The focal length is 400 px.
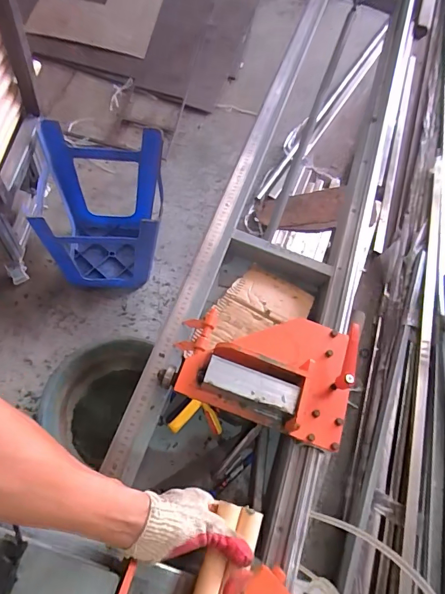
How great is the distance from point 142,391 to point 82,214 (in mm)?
964

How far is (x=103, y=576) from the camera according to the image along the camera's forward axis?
0.433 metres

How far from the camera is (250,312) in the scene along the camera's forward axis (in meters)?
0.712

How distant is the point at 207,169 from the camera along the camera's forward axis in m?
1.625

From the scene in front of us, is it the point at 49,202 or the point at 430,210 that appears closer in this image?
the point at 49,202

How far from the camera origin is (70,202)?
1.354 meters

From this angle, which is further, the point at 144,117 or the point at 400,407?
the point at 144,117

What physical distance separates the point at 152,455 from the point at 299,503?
22.8cm

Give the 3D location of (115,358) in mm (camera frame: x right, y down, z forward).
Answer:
(-306, 176, 1153)

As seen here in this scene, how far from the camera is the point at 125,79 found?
5.630ft

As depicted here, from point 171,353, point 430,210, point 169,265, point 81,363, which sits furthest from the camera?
point 430,210

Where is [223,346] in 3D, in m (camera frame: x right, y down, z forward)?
(0.001, 0.069, 0.557)

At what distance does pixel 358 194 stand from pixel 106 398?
84.5 cm

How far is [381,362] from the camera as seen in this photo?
135.3cm

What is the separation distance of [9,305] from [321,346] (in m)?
1.068

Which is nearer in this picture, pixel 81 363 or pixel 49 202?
pixel 81 363

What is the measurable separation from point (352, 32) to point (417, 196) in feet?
3.219

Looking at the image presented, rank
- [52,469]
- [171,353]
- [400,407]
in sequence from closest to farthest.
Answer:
[52,469], [171,353], [400,407]

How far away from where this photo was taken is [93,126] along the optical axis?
1607 millimetres

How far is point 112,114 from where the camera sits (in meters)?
1.665

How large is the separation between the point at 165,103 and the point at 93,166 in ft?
1.423

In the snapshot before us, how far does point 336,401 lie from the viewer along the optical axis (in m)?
0.592

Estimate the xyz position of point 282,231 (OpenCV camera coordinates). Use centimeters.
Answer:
(23.1, -25.3, 155.6)
